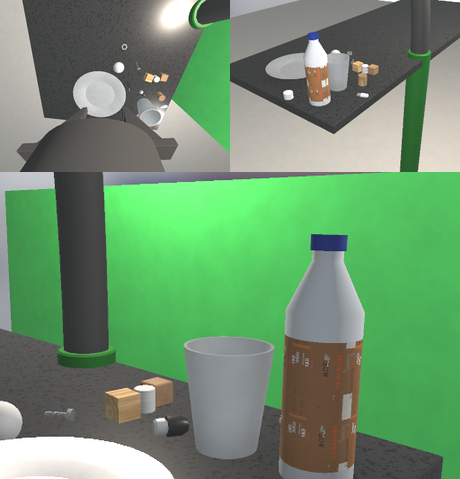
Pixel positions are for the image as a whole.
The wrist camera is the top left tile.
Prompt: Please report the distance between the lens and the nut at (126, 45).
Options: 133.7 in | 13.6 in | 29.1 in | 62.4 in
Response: 13.6 in

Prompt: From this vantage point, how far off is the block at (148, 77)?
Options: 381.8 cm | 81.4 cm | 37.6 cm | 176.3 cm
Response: 37.6 cm

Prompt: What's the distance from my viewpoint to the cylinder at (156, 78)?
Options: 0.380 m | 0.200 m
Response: 0.380 m

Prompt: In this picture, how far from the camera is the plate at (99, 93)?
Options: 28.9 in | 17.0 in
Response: 17.0 in

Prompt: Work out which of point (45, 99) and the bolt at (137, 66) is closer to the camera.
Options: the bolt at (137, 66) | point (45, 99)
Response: the bolt at (137, 66)

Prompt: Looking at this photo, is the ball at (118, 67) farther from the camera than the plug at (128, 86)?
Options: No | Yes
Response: No

